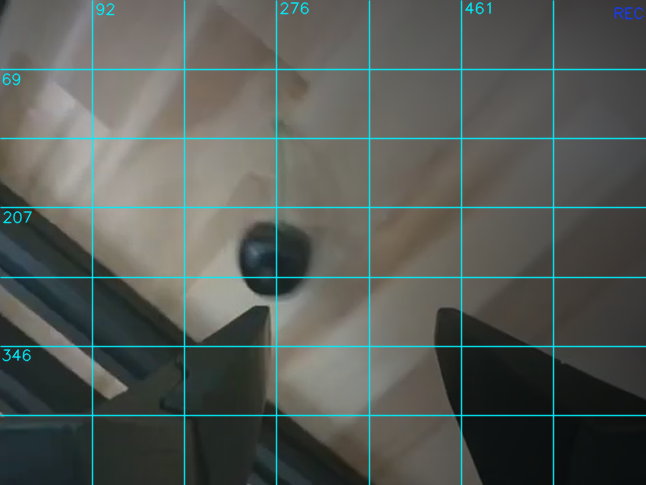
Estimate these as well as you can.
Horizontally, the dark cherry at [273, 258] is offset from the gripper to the left.
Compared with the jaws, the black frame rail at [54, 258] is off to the left.
